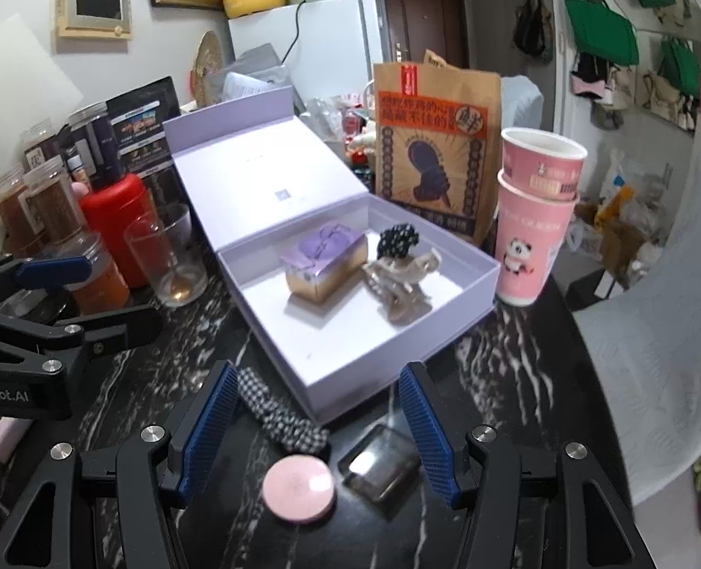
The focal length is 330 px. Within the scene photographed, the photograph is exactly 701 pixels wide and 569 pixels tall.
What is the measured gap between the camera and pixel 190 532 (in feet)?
0.584

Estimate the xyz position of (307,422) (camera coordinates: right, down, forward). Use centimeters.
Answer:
(-3.0, 10.0, 22.6)

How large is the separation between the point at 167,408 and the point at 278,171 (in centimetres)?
33.7

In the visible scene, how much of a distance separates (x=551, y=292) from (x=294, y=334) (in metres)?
0.306

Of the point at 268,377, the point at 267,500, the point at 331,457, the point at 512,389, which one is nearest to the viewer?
the point at 267,500

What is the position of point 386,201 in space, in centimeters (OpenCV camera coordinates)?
(5.0, -11.4, 44.8)

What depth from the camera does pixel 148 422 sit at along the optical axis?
25.4cm

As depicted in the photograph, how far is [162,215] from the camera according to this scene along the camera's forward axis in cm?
37.4

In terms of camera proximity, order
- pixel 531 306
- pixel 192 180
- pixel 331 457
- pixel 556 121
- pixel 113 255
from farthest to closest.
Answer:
pixel 556 121 > pixel 192 180 > pixel 113 255 > pixel 531 306 > pixel 331 457

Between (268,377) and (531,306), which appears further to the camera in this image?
(531,306)

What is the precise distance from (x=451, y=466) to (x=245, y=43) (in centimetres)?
124.5

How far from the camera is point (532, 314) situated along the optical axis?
33.0 centimetres

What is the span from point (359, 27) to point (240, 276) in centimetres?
96.2

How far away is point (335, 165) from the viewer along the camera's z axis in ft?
1.528

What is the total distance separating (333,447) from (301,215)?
278mm

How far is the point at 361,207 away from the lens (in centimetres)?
45.4

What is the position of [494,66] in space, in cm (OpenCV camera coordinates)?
(142.9, -204.7, 248.2)

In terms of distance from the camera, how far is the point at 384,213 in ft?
1.432

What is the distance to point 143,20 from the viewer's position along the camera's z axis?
52.6cm

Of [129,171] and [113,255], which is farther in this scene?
[129,171]

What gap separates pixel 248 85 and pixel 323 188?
36.5 centimetres

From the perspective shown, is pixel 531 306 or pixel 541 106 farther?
pixel 541 106

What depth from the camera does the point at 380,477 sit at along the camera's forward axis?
0.624 ft
